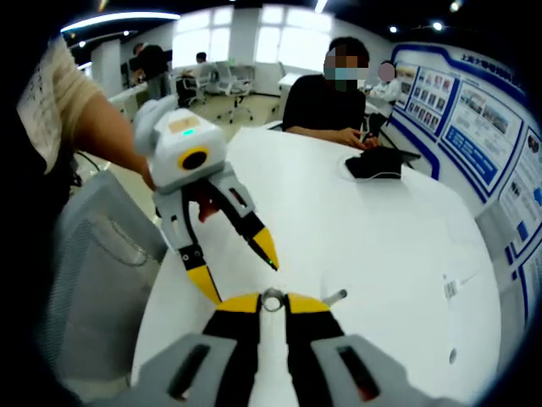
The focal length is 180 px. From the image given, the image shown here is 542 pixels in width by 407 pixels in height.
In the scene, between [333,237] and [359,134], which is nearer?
[333,237]

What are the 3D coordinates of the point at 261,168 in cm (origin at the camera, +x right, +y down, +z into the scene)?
(-3.0, -10.0, 41.5)

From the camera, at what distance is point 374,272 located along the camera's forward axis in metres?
0.264

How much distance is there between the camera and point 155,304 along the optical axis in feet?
0.610

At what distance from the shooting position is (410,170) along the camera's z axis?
56.3 centimetres

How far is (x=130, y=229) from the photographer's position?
198mm

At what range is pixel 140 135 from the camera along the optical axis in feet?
0.331

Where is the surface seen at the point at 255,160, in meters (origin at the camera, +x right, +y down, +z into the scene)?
(-0.046, -0.124, 0.434)

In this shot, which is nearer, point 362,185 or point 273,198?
point 273,198

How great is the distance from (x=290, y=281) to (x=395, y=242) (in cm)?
24.7

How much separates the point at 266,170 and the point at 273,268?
273mm

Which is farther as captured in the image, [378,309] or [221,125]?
[221,125]

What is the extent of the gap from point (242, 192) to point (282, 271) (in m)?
0.134

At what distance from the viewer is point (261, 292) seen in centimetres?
23.0

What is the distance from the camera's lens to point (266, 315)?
206 millimetres

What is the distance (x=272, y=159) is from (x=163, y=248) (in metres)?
0.327

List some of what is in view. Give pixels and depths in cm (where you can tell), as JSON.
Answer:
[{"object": "spring", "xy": [273, 300]}, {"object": "bare pin", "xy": [336, 297], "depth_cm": 18.6}]

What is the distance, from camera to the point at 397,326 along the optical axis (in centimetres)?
19.6
